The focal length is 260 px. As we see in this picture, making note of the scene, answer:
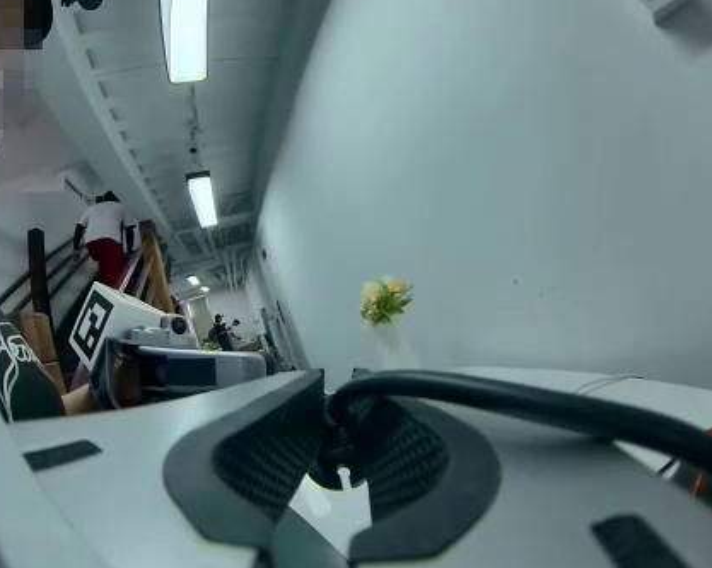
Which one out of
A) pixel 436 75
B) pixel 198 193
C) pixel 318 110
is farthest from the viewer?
pixel 198 193

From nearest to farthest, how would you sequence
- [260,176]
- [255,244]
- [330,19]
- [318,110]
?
[330,19] < [318,110] < [260,176] < [255,244]

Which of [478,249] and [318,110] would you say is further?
[318,110]

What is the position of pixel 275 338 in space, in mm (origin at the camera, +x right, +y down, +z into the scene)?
(-1182, 835, 3734)

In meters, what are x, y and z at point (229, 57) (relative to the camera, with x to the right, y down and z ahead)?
(-0.751, -1.350, 1.074)

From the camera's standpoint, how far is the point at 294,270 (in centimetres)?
220.3

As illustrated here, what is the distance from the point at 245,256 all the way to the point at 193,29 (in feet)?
11.120

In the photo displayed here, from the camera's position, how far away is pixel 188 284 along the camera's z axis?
3536mm

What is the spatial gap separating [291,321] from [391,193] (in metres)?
2.401

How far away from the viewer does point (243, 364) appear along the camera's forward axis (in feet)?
0.546

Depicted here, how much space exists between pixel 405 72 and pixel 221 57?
1.280m

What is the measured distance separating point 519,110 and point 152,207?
288.5cm

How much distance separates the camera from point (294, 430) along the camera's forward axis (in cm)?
8.7

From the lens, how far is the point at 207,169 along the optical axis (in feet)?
6.987

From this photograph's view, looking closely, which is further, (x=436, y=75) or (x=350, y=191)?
(x=350, y=191)

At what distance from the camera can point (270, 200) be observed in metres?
2.248

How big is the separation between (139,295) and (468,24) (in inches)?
91.88

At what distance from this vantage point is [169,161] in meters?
1.776

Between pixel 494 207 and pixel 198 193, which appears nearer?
pixel 494 207

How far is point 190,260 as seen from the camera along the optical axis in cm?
350.1

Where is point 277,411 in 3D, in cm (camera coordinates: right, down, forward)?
(-2.4, 4.1, 7.7)

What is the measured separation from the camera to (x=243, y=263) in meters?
3.762

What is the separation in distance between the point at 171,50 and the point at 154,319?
122.7cm
